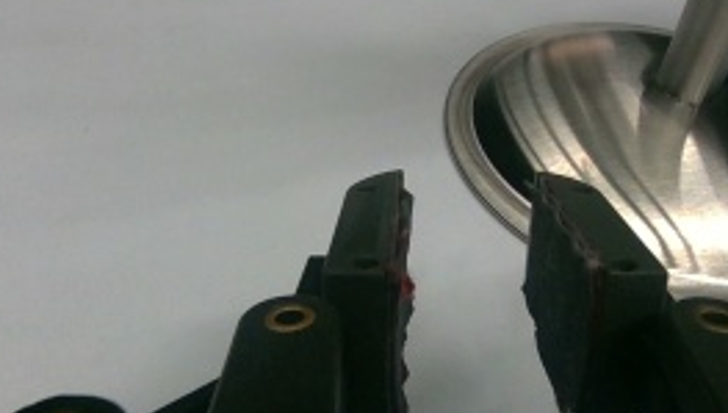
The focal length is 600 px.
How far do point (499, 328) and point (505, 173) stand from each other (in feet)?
0.175

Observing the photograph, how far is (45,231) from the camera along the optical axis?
167 millimetres

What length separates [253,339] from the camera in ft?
0.224

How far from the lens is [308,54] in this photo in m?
0.232

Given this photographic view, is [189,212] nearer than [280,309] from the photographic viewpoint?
No

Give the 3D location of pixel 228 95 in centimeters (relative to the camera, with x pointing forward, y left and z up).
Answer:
(21.2, 4.6, 3.8)

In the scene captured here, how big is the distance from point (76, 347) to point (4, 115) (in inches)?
4.00

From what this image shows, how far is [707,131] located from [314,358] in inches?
6.87

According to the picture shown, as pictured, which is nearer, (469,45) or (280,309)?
(280,309)

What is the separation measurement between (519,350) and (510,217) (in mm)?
42

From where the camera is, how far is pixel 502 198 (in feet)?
0.561

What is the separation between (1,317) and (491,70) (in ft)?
0.550

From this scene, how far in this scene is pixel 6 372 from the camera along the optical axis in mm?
137

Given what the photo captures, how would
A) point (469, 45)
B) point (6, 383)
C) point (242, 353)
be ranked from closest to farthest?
1. point (242, 353)
2. point (6, 383)
3. point (469, 45)

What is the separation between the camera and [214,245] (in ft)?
0.536

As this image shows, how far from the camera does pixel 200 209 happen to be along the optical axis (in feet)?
0.568

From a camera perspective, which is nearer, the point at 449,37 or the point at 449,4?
the point at 449,37

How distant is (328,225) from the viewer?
168 millimetres

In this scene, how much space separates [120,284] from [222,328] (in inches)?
1.19

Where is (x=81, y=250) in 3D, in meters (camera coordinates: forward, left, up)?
(0.162, 0.073, -0.012)

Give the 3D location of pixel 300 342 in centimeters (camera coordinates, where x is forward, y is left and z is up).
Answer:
(6.8, 0.7, -1.5)

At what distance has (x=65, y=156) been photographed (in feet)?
0.621

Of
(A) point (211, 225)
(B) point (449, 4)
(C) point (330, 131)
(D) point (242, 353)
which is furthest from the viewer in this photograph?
(B) point (449, 4)
